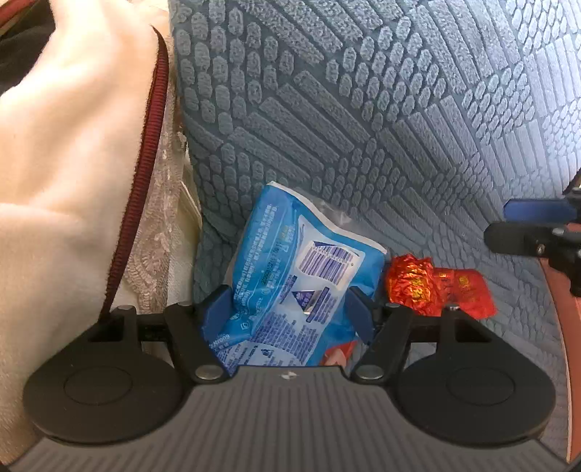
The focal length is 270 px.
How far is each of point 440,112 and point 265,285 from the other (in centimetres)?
14.5

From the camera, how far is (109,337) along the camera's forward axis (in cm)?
6.9

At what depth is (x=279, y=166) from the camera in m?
0.16

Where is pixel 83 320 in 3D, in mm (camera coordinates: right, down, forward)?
(-63, 28, 62)

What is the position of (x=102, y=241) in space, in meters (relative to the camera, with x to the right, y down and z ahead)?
(-0.060, 0.004, 0.072)

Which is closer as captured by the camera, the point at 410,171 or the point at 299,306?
the point at 299,306

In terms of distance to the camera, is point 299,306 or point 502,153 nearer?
point 299,306

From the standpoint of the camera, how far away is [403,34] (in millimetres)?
109

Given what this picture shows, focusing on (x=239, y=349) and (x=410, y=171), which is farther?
(x=410, y=171)

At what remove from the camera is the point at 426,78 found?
0.13 metres

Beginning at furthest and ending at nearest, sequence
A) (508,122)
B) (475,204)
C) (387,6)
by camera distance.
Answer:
(475,204)
(508,122)
(387,6)

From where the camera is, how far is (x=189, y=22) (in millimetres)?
86

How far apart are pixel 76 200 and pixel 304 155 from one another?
124 mm

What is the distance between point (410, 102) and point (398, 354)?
0.13 meters

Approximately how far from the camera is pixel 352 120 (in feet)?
0.46

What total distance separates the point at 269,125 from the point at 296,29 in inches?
2.10

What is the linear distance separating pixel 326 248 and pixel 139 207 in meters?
0.09

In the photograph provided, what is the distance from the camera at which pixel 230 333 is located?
123 mm

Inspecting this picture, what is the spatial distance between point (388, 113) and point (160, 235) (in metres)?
0.14

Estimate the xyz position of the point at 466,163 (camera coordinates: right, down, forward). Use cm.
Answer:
(12.8, -4.7, 16.5)

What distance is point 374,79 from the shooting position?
12.7 centimetres

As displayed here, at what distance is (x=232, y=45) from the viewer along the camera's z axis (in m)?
0.10

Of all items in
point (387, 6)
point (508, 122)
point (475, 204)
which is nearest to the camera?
point (387, 6)
